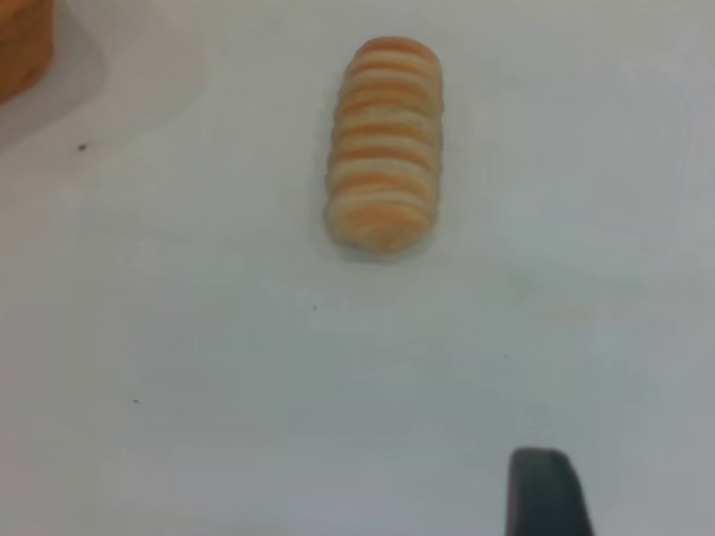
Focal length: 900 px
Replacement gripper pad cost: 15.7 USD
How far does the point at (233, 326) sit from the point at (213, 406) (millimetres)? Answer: 47 mm
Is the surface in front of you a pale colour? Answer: Yes, it's pale.
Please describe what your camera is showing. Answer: A golden-brown, ridged bread roll lies on a pale surface, with part of an orange-brown object at the top left and a dark, blurry gripper tip at the bottom right.
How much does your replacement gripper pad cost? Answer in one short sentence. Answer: The replacement gripper pad costs 15.7 USD.
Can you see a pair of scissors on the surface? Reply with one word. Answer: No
